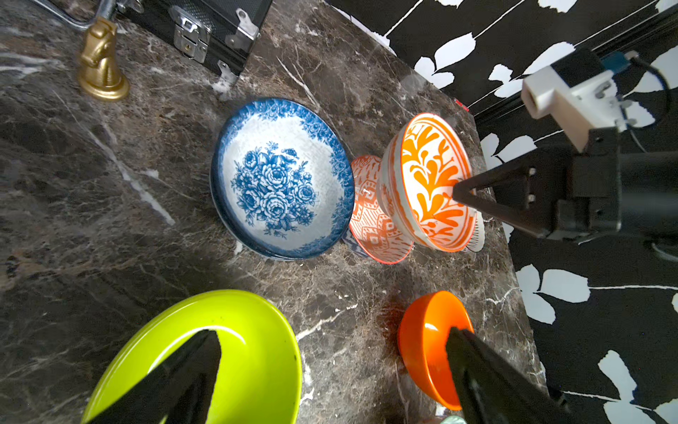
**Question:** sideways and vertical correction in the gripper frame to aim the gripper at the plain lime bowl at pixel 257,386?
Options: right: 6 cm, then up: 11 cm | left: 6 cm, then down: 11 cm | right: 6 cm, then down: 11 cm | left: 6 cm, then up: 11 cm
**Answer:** left: 6 cm, then down: 11 cm

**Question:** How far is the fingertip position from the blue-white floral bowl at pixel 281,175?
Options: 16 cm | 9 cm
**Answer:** 16 cm

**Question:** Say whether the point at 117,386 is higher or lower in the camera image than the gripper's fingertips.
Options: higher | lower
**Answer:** lower

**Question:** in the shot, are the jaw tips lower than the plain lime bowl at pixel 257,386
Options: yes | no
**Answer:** no

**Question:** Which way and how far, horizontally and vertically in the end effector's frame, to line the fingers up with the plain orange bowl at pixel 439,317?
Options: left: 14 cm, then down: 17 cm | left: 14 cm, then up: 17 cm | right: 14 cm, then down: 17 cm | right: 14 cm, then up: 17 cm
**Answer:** right: 14 cm, then down: 17 cm

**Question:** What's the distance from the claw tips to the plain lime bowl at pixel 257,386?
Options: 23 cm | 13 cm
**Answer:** 13 cm

